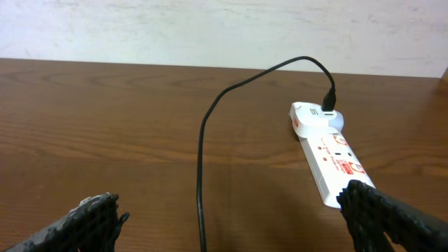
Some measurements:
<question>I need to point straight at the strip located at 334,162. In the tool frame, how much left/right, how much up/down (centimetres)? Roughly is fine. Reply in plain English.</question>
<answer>It's 14 cm to the right and 9 cm down.</answer>
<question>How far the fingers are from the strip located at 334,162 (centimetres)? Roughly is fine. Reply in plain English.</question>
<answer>It measures 24 cm.</answer>
